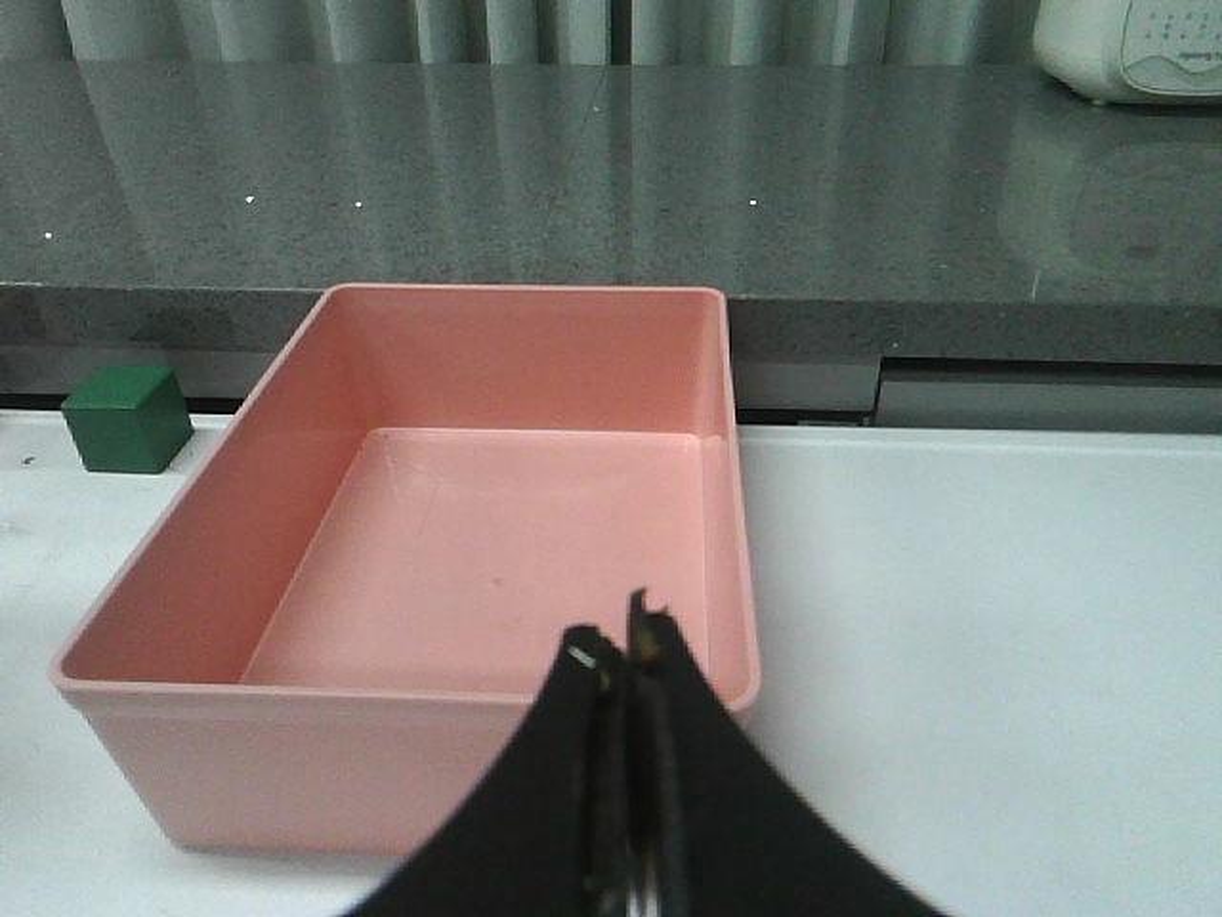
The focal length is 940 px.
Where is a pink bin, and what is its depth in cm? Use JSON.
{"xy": [401, 696], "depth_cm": 30.7}
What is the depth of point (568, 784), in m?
0.079
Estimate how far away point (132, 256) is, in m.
0.638
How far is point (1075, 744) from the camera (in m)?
0.410
